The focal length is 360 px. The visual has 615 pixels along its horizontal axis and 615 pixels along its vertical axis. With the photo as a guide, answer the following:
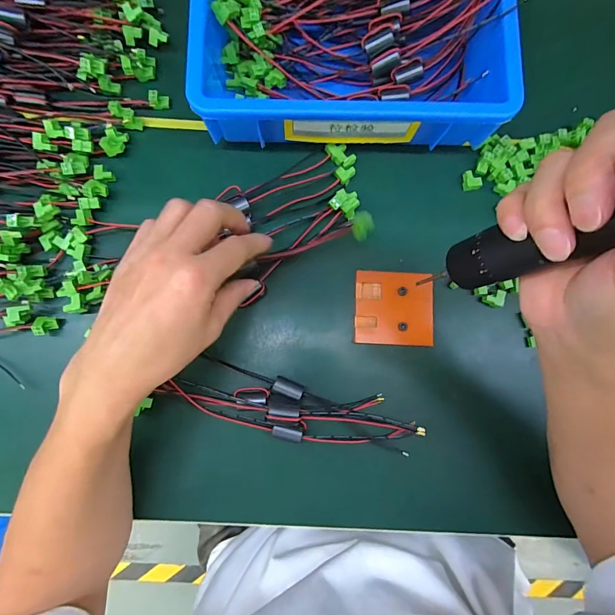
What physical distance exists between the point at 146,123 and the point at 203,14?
0.118m

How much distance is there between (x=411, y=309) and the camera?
13.95 inches

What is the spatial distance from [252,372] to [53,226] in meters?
0.243

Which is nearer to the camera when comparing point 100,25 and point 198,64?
point 198,64

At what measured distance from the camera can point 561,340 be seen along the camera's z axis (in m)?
0.204

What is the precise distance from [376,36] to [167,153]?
0.783 ft

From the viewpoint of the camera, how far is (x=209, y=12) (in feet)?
1.086

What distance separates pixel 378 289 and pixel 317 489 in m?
0.205

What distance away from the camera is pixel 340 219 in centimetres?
36.5

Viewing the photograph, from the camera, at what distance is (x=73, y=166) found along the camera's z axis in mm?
348

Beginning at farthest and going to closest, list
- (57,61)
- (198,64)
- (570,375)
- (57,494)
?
(57,61) → (198,64) → (57,494) → (570,375)

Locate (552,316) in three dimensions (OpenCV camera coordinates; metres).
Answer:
(0.137, 0.005, 0.201)

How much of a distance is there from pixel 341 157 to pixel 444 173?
0.116 m

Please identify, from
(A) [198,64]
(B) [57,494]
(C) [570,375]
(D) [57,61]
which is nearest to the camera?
(C) [570,375]

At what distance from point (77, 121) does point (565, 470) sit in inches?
21.11

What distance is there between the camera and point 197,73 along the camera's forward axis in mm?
309

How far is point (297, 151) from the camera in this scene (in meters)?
0.378

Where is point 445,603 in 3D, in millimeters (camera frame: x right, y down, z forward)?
(110, 236, 288)

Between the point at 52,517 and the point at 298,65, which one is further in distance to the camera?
the point at 298,65

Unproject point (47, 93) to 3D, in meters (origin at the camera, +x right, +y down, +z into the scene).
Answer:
(-0.266, -0.219, 0.370)

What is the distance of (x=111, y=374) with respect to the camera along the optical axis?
226 mm

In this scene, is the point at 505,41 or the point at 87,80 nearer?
the point at 505,41

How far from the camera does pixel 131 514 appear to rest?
0.316m
